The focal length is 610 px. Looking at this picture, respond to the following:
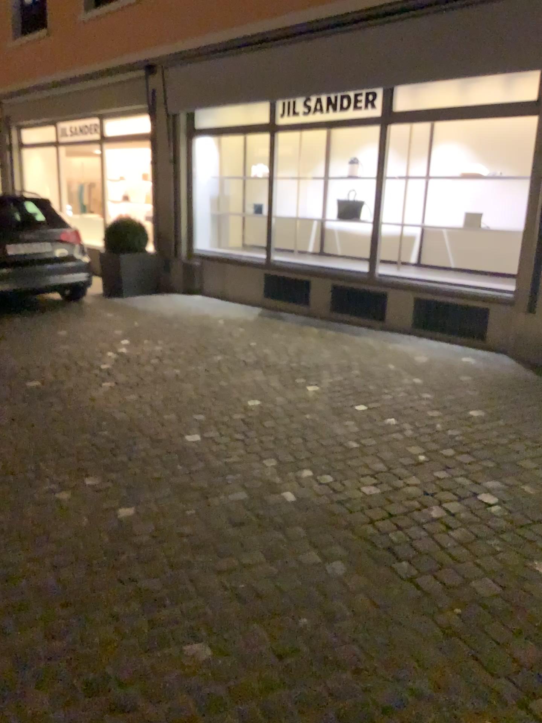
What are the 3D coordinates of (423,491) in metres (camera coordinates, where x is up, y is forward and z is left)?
(-0.66, 2.90, -0.74)

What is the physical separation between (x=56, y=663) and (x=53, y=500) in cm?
110

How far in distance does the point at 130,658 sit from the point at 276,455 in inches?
62.3

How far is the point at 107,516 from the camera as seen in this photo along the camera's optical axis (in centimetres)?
267

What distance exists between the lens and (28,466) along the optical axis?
3.19m

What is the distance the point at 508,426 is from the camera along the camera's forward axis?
3.69 meters

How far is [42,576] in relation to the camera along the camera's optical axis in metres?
2.25

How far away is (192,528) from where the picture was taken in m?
2.59

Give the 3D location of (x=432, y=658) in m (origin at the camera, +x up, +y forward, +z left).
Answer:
(-0.94, 1.86, -0.50)

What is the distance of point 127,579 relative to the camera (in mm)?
2232

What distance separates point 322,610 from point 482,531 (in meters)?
0.88

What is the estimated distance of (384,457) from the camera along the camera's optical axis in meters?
3.27

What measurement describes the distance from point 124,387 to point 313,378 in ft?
4.59

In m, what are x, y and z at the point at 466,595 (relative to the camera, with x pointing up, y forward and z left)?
(-0.86, 2.15, -0.70)

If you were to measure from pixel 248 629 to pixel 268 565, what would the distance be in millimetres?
370

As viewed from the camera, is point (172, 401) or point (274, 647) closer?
point (274, 647)

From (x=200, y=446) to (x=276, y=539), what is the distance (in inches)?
41.0

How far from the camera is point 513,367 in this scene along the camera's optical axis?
4.92m

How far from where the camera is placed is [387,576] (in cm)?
226
